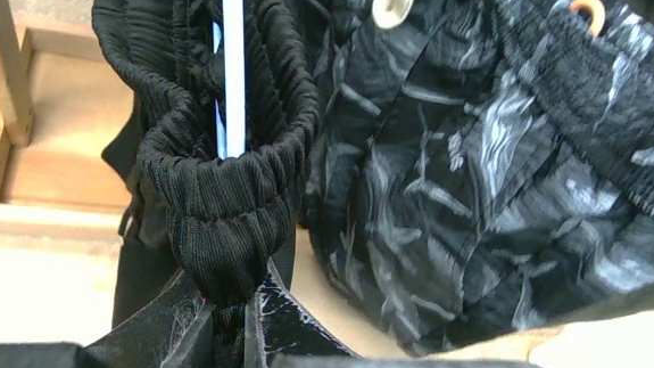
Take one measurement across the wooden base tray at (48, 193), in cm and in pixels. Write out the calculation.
Actual span ≈ 24.7 cm
Edge pixels: (42, 243), (76, 26)
Span in pixels = sqrt((76 - 42)^2 + (243 - 26)^2) = 220 px
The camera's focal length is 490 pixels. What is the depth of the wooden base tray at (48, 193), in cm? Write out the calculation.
Depth = focal length * actual span / span in pixels = 490 * 24.7 / 220 = 55.0 cm
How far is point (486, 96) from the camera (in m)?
0.27
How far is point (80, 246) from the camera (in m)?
0.52
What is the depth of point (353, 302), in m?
0.48
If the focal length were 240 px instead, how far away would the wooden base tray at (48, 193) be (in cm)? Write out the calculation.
Depth = focal length * actual span / span in pixels = 240 * 24.7 / 220 = 26.9 cm
